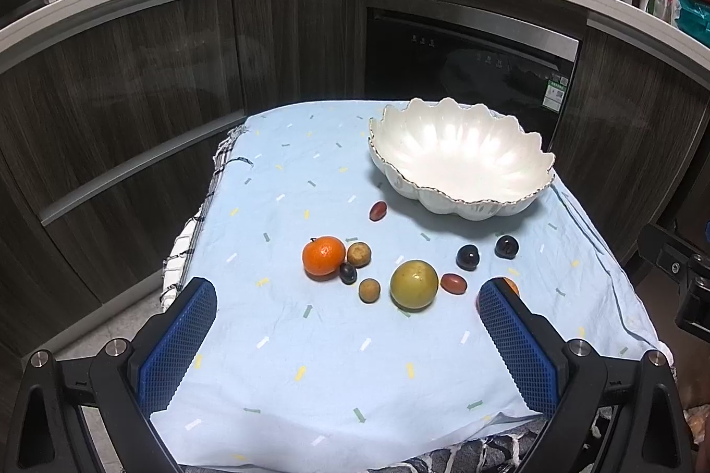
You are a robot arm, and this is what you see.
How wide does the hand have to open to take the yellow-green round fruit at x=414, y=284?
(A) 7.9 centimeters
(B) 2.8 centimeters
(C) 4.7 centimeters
(C)
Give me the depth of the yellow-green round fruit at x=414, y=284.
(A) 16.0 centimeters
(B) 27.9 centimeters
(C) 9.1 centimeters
(B)
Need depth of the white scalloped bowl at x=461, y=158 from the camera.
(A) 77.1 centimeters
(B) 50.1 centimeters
(B)
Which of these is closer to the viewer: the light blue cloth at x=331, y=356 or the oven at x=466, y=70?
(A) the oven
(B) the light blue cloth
(B)
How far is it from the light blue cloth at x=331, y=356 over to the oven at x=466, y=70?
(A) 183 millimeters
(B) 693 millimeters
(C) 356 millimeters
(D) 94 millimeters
(B)
